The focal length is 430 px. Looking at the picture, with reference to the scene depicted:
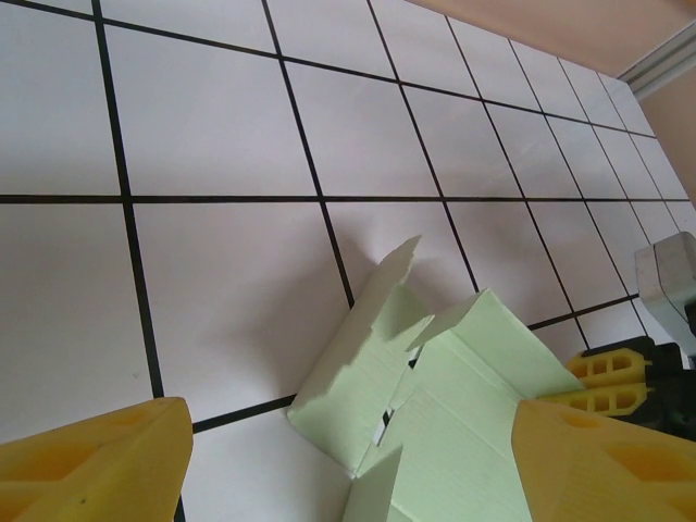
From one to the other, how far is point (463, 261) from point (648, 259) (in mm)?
110

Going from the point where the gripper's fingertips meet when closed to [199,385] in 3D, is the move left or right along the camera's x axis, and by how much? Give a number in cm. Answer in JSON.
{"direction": "left", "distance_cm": 6.1}

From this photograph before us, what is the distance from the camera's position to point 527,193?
0.364 metres

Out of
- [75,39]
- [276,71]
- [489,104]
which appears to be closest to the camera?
[75,39]

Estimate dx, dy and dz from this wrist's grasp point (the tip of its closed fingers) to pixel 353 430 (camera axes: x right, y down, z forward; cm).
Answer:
(0.2, 4.3, 10.6)

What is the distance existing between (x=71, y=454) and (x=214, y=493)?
10.6 centimetres

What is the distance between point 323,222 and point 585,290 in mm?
245

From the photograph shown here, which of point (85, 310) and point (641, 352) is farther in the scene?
point (641, 352)

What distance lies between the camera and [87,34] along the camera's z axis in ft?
0.674

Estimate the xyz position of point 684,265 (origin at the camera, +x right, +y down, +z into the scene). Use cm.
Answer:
(14.2, 0.1, 17.8)

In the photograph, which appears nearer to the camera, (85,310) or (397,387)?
(85,310)

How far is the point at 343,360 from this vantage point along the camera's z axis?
19.0 centimetres

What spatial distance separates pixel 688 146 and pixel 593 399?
591mm

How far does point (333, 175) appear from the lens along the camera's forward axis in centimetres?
25.4

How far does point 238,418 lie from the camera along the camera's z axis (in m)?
0.176

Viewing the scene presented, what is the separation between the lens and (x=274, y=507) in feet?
0.560

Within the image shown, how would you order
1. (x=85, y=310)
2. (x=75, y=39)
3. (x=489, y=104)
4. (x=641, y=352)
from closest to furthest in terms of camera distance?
1. (x=85, y=310)
2. (x=75, y=39)
3. (x=641, y=352)
4. (x=489, y=104)

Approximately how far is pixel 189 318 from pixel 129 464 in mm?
116

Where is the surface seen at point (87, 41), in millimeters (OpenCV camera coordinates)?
(-124, -106, 204)

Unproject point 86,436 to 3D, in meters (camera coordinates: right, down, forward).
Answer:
(-0.044, 0.030, 0.073)

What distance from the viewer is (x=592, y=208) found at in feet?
1.370

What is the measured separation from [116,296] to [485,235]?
9.45 inches

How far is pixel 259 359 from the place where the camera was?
0.624 ft

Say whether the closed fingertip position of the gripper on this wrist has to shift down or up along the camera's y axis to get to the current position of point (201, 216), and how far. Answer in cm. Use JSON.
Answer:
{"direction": "up", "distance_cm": 5.6}

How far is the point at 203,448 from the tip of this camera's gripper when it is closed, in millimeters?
99

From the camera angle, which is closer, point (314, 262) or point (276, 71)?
point (314, 262)

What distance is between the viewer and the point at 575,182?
0.419 m
